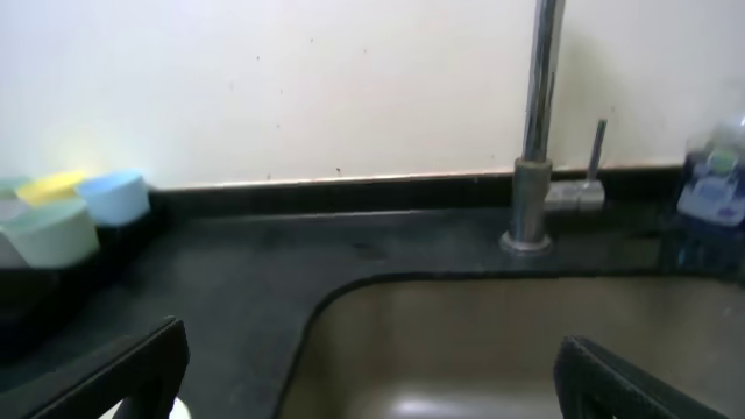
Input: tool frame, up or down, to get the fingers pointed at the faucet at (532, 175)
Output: down
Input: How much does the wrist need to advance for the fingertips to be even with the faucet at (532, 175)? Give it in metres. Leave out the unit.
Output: 0.295
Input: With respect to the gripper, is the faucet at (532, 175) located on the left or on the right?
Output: right
